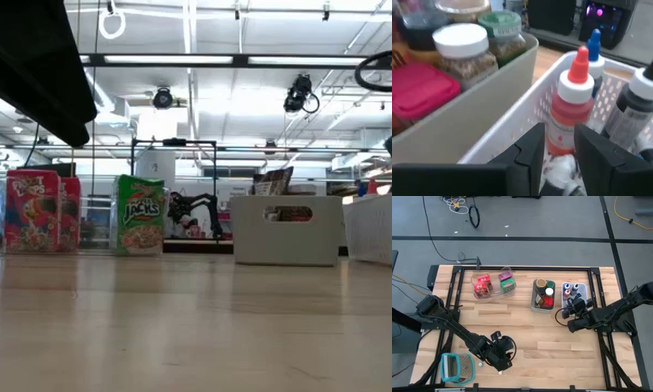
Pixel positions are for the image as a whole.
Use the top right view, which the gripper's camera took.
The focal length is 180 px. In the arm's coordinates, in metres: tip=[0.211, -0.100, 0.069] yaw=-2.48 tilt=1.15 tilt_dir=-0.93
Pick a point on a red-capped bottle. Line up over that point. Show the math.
Red-capped bottle: pixel (569, 111)
Where the gripper would land: (553, 176)
Offset right in the picture ≈ 0.009 m
Offset up in the picture ≈ 0.030 m
Picture right, in the arm's axes = (cos(yaw), sin(yaw)) = (cos(-2.48), sin(-2.48)) = (-0.789, -0.614)
Picture up, in the arm's axes = (-sin(yaw), cos(yaw)) = (0.614, -0.789)
Move = offset right * picture right + offset up * picture up = 0.009 * (-0.789, -0.614) + 0.030 * (0.614, -0.789) = (0.011, -0.029) m
New position = tip + move = (0.211, -0.100) + (0.011, -0.029) = (0.222, -0.129) m
Length of the move = sqrt(0.011^2 + (-0.029)^2) = 0.031 m
Lined up before the move (within 0.02 m)? 0.031 >= 0.02, so no
